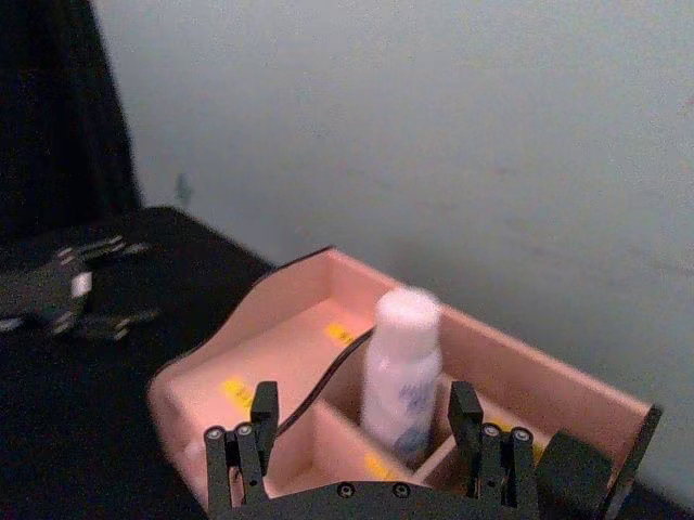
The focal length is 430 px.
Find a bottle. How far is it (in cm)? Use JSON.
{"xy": [403, 354], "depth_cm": 23.0}
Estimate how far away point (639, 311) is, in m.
0.31
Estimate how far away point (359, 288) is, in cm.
38.6
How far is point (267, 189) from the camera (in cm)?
60.8
